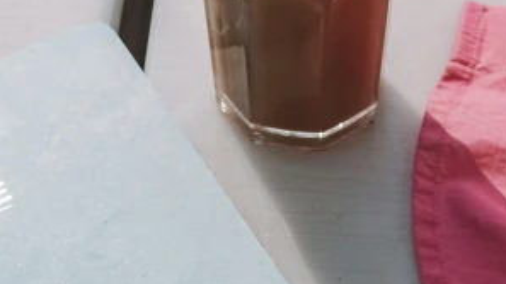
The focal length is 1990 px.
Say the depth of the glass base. About 71.7 cm from the camera.
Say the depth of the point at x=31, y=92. About 69.1 cm from the camera.
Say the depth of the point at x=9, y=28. About 75.3 cm from the camera.
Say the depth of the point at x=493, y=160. About 70.2 cm from the camera.
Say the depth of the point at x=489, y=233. About 67.5 cm from the camera.
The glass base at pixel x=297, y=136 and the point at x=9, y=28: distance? About 11.9 cm, straight-line.
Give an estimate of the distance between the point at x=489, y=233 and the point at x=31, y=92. 16.4 cm or so.
